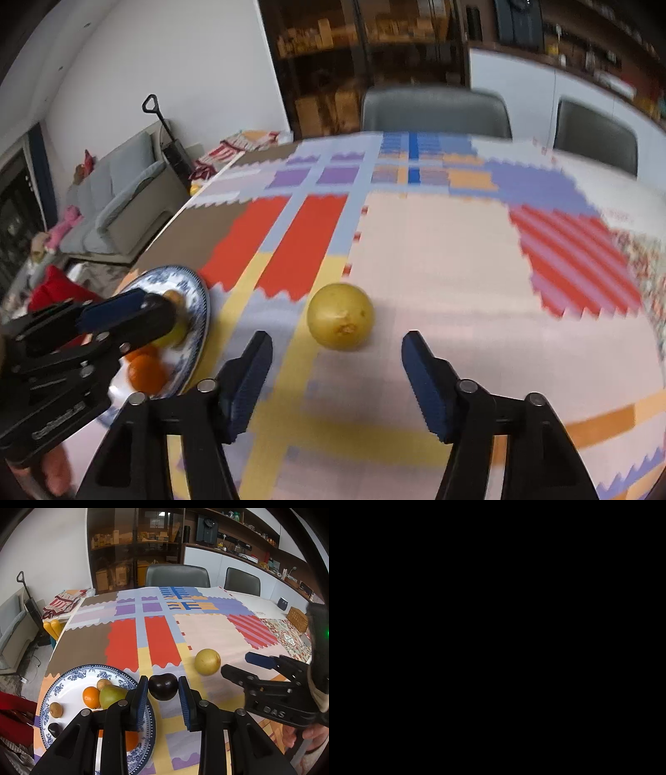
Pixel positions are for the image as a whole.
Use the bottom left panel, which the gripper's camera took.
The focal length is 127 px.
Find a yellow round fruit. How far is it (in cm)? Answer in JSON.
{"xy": [207, 661], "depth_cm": 20.6}
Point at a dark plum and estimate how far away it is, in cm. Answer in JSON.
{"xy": [163, 686], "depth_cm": 11.3}
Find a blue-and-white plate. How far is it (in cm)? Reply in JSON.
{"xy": [62, 685], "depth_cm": 17.9}
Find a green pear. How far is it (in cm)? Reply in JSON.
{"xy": [111, 696], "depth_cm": 14.7}
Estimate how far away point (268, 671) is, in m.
0.237
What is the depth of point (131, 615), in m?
0.364
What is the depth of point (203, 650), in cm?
22.0
